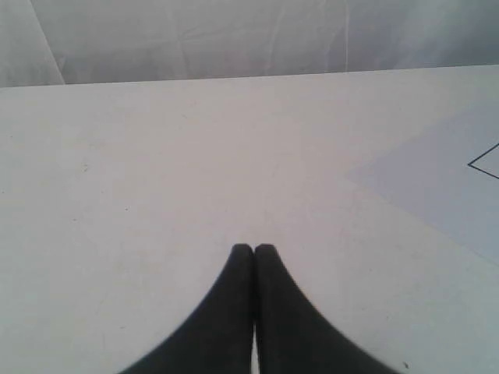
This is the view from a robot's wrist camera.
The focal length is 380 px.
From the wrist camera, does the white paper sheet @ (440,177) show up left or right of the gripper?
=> Right.
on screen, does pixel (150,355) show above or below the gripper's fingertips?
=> Below.
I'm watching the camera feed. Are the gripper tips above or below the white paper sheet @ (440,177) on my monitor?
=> Below.
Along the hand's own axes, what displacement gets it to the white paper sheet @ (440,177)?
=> Right 20.8 cm, then down 8.4 cm, then forward 29.1 cm.
